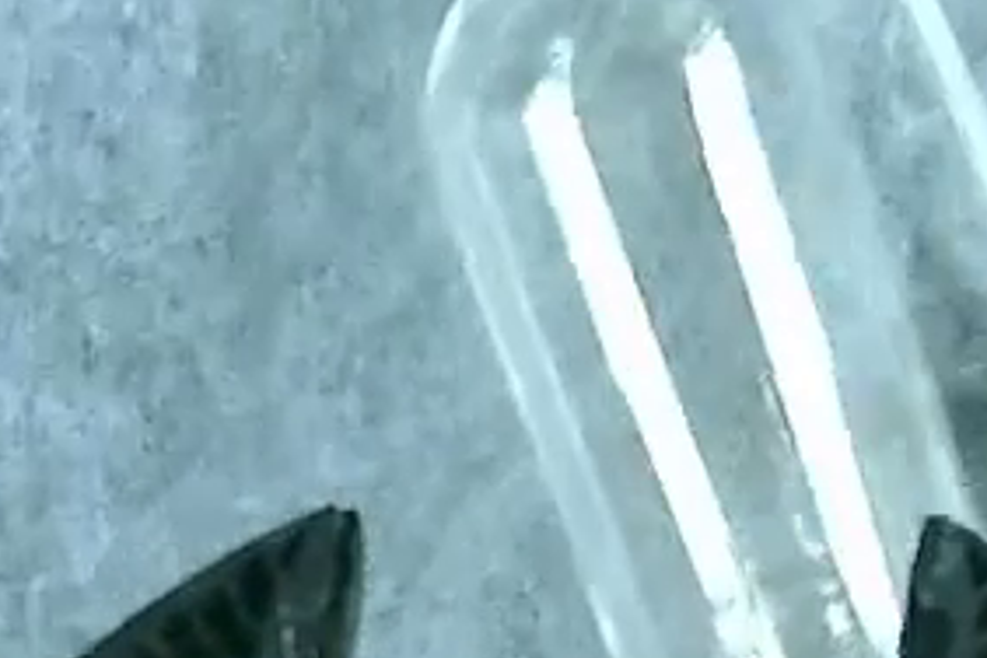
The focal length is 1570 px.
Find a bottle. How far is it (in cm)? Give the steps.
Position in the image: (649, 159)
Opposite edges: (510, 381), (884, 242)
Span in the image = sqrt((884 - 510)^2 + (381 - 242)^2) = 399 px
Physical span ≈ 4.7 cm
Distance from the camera = focal length * physical span / span in the image = 1570 * 4.7 / 399 = 18.5 cm
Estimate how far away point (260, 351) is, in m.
0.182
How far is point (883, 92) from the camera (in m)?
0.183
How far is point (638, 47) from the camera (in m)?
0.180
